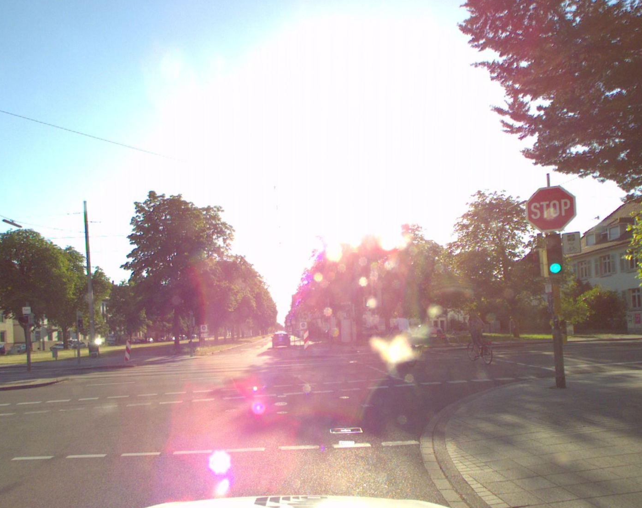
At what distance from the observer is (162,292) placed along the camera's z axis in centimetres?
3373

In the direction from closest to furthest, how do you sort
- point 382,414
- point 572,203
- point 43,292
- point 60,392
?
point 382,414
point 572,203
point 60,392
point 43,292

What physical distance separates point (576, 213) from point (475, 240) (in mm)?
27161

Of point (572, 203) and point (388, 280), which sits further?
point (388, 280)

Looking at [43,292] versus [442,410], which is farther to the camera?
[43,292]

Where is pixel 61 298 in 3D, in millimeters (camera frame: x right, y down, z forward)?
(-35860, 6012, 58393)

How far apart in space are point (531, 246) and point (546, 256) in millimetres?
1225

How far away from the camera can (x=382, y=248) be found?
32658 mm

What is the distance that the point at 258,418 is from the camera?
24.9 ft

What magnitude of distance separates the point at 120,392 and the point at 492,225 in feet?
103

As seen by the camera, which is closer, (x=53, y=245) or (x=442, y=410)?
(x=442, y=410)

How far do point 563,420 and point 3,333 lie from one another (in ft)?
282

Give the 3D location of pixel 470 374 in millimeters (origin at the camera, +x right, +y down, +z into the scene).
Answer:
(4101, 3329, 12398)

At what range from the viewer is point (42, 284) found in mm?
52662

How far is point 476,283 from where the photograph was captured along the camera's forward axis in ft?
120

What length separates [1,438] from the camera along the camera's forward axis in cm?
630

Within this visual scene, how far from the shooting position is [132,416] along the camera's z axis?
25.5ft

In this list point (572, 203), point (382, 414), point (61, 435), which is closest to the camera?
point (61, 435)

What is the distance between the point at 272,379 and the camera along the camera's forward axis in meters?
12.9

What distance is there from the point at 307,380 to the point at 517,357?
8.75m

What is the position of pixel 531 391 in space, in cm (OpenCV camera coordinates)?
(416, 272, 897)

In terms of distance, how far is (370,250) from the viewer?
33015 mm

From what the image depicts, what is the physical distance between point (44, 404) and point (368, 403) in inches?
298
